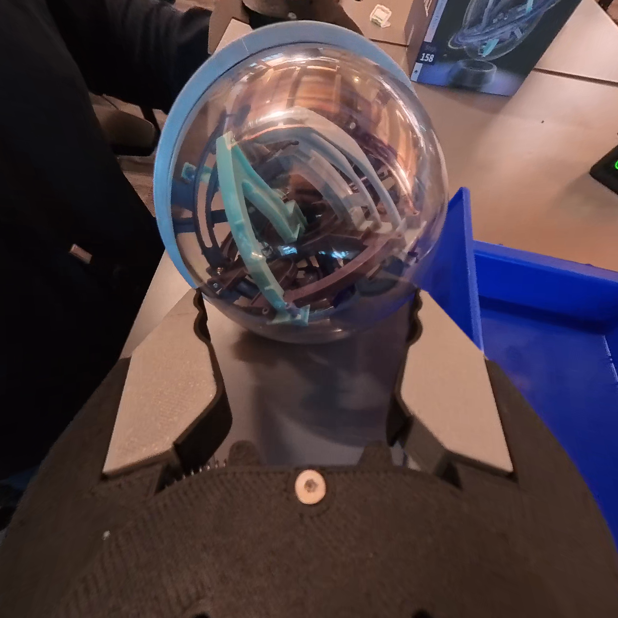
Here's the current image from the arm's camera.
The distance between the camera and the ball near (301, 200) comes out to 0.10 meters.
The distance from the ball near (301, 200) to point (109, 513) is 0.11 meters.
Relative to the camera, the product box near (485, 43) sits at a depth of 0.36 meters.
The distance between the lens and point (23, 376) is 0.21 meters.
